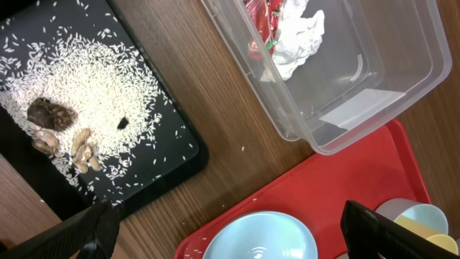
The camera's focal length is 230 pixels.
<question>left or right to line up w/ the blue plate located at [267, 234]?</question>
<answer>right</answer>
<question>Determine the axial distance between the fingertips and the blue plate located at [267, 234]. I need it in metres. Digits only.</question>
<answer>0.183</answer>
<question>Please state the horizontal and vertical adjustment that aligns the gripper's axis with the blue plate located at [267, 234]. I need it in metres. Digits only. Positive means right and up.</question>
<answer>0.059, -0.233</answer>
